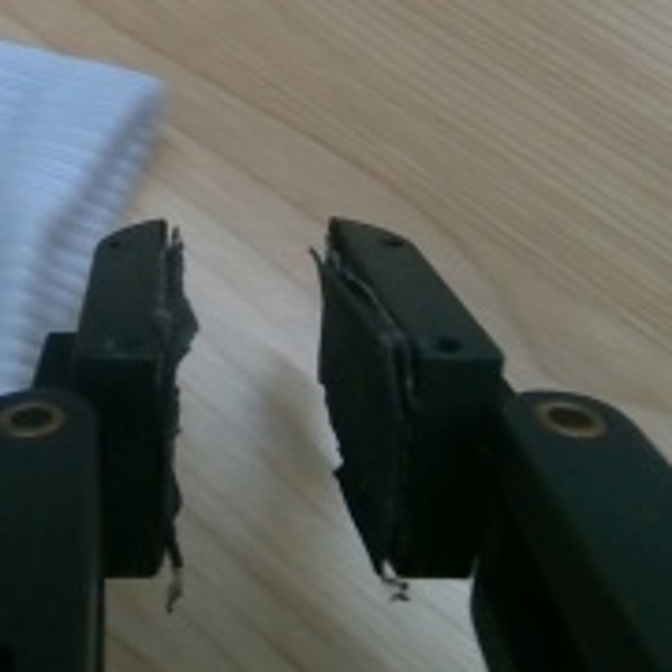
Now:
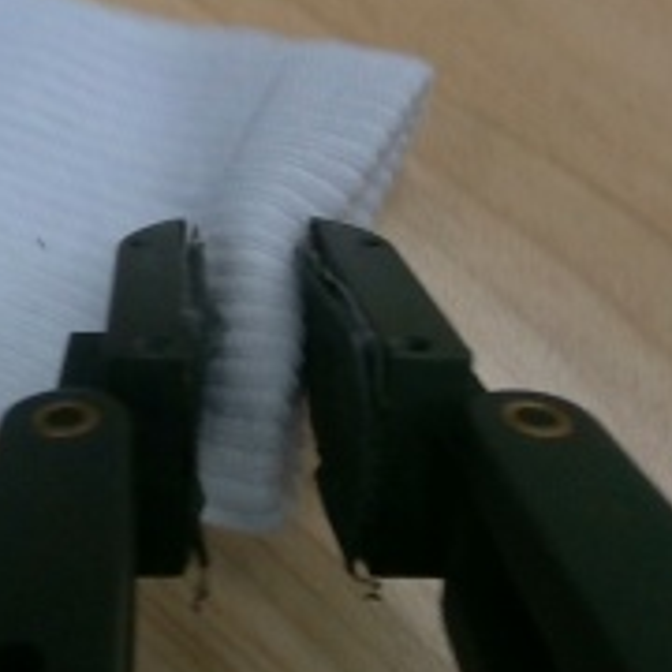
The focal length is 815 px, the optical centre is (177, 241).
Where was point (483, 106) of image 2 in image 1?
[257, 95]
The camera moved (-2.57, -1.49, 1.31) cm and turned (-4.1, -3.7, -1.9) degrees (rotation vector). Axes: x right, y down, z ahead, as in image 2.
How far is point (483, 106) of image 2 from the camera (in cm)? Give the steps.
In image 1: (257, 95)
Lens distortion: small
Without the rotation = (257, 95) rotated by (4.1, 3.7, 1.9) degrees = (318, 36)
Shift in x = 318 - 483 = -165 px
Pixels from centre = 318 - 177 = 141 px
Depth = (focal length × move right - pixels from centre × move ahead) / shift = (815 × (-2.57) - 141 × 1.31) / (-165) = (-2094.55 - 184.71) / (-165) = -2279.26 / (-165) = 13.8 cm
